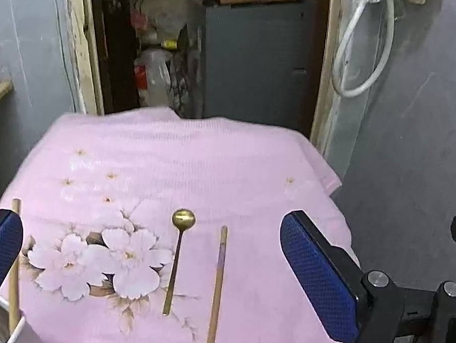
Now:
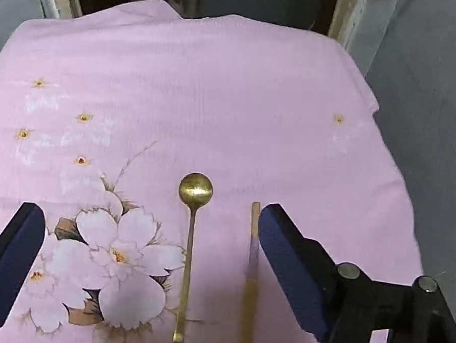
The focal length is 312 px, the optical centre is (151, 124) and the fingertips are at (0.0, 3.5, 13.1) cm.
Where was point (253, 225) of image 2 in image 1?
[222, 240]
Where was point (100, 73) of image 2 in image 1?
[123, 149]
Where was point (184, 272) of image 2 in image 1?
[173, 265]
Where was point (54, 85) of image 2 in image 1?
[90, 155]
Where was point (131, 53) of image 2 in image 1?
[145, 138]
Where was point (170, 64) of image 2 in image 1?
[173, 146]
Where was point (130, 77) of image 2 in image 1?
[144, 152]
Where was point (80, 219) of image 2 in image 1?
[104, 232]
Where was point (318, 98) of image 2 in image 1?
[277, 167]
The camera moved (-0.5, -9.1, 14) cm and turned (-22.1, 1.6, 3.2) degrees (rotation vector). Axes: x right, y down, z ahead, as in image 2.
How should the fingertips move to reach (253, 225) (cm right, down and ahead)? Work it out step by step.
In image 1: (222, 240)
Lens distortion: large, but it mostly cancels out here
Corrected for the turn = (222, 240) rotated by (22.1, -1.6, -3.2) degrees = (212, 111)
Parallax in y = 111 − 225 = -114 px
Pixels from centre = 111 − 124 = -13 px
Depth = (focal length × move down − pixels from centre × move ahead) ÷ parallax = (312 × (-9.1) − (-13) × 14) ÷ (-114) = (-2839.2 − (-182)) ÷ (-114) = -2657.2 ÷ (-114) = 23.3 cm
Right of the camera ≈ 8.2 cm
Down from the camera ≈ 8.1 cm
From the fingertips = (right, down, depth) − fingertips = (8.2, 8.1, 23.3) − (0.0, 3.5, 13.1) = (8.2, 4.6, 10.2) cm
If I closed now, would that point be between the fingertips? no
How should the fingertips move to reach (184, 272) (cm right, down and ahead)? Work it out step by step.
In image 1: (173, 265)
Lens distortion: large, but it mostly cancels out here
Corrected for the turn = (173, 265) rotated by (22.1, -1.6, -3.2) degrees = (167, 135)
Parallax in y = 135 − 272 = -137 px
Pixels from centre = 135 − 124 = 11 px
Depth = (focal length × move down − pixels from centre × move ahead) ÷ parallax = (312 × (-9.1) − 11 × 14) ÷ (-137) = (-2839.2 − 154) ÷ (-137) = -2993.2 ÷ (-137) = 21.8 cm
Right of the camera ≈ 2.5 cm
Down from the camera ≈ 11.2 cm
From the fingertips = (right, down, depth) − fingertips = (2.5, 11.2, 21.8) − (0.0, 3.5, 13.1) = (2.5, 7.7, 8.7) cm
If I closed now, would that point be between the fingertips? no
